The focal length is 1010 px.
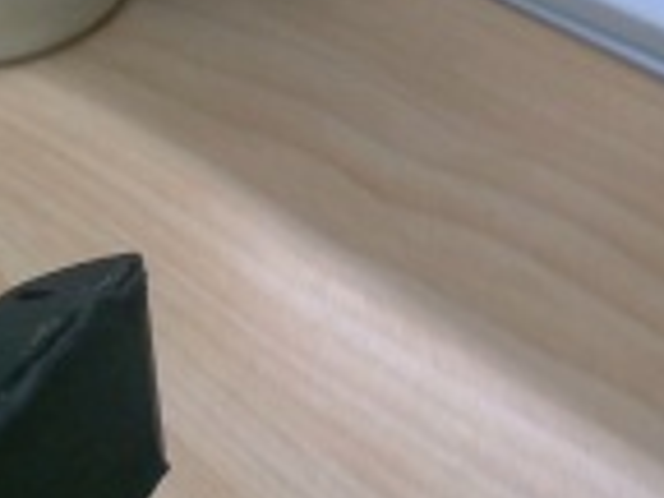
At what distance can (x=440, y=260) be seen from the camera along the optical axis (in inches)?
8.48

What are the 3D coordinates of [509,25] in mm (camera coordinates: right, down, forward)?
(48, -60, 263)

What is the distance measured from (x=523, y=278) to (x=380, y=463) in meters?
0.051

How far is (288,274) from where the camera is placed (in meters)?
0.218

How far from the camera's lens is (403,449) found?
0.189 metres

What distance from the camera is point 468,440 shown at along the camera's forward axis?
0.188 meters

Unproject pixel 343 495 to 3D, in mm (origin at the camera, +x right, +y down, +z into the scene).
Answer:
(3, 45, 185)

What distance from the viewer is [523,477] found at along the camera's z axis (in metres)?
0.182

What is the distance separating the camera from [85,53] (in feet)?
0.890

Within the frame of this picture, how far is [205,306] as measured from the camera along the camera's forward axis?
215mm

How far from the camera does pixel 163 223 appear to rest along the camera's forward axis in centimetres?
23.1

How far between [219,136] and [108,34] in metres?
0.052

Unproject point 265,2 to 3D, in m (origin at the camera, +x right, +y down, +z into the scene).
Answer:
(-0.017, -0.068, 0.279)

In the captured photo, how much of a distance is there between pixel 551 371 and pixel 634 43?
3.77 inches

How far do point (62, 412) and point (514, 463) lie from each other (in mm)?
124

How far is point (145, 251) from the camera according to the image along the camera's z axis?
0.226 metres

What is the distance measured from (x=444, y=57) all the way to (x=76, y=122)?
9.2cm

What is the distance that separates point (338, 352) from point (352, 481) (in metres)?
0.028
